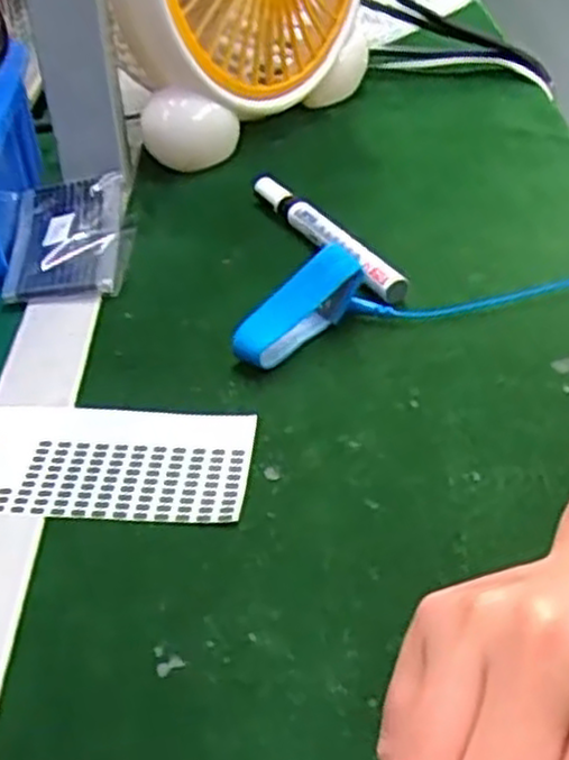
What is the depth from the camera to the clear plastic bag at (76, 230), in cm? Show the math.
Edge pixels: (14, 237), (132, 237)
Actual span across the line of sight ~ 6.8 cm
Apparent span = 132 - 14 = 118 px
Focal length ~ 840 px
Depth = focal length * actual span / apparent span = 840 * 6.8 / 118 = 48.4 cm
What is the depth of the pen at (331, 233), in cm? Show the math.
Edge pixels: (257, 179), (405, 298)
Actual span across the line of sight ~ 10.7 cm
Apparent span = sqrt((405 - 257)**2 + (298 - 179)**2) = 190 px
Depth = focal length * actual span / apparent span = 840 * 10.7 / 190 = 47.3 cm
